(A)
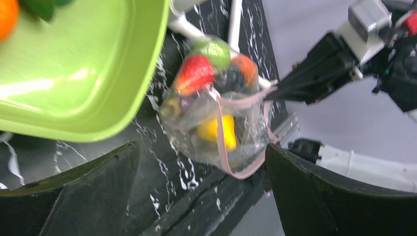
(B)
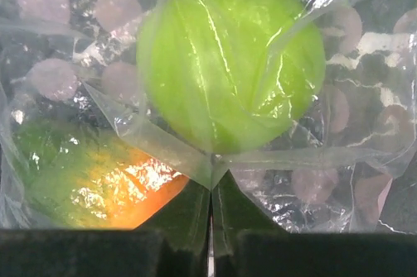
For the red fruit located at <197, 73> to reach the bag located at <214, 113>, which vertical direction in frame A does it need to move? down
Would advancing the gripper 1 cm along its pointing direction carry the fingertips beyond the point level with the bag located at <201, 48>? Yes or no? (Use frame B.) no
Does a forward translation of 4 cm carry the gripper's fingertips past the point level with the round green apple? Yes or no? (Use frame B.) yes
